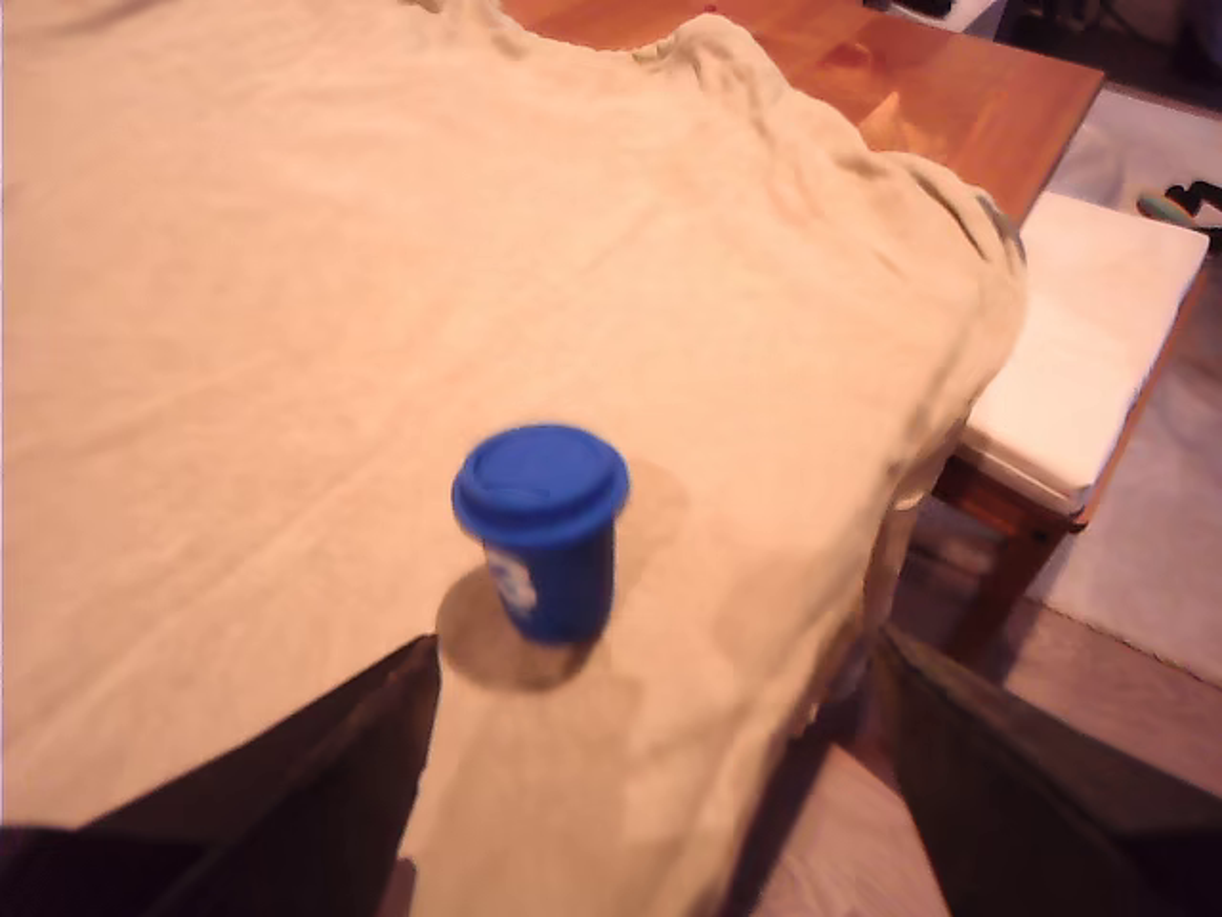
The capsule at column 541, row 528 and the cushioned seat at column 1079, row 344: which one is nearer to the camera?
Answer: the capsule
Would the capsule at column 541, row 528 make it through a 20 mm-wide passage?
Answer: no
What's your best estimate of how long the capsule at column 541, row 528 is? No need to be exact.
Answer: 45 mm
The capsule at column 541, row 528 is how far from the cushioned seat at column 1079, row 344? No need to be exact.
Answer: 693 mm
